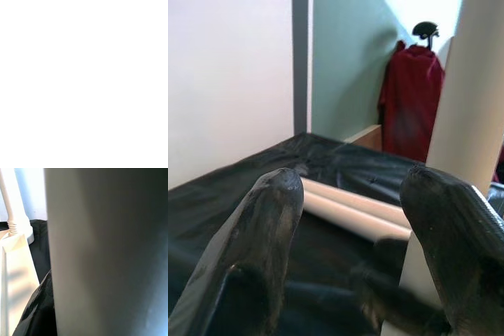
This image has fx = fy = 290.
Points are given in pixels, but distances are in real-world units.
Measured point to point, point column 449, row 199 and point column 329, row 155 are 69.8 centimetres apart.
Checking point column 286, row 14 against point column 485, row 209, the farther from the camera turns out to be point column 286, row 14.
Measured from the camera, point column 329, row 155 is 76.9 centimetres away.
